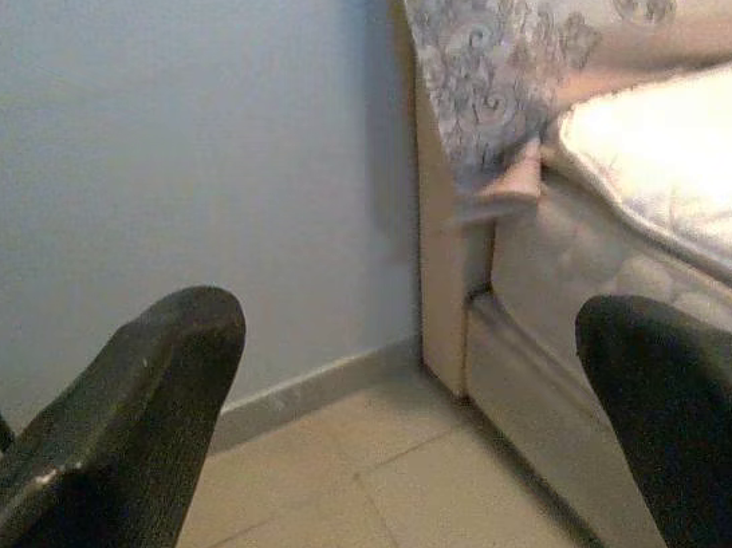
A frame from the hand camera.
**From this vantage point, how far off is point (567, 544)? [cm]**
81.5 cm

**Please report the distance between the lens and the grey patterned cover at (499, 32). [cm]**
63.8 cm

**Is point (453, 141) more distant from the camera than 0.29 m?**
yes

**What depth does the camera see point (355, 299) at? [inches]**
37.5 in

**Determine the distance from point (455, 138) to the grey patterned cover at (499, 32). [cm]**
13.3 cm

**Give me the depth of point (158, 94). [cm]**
69.7 cm

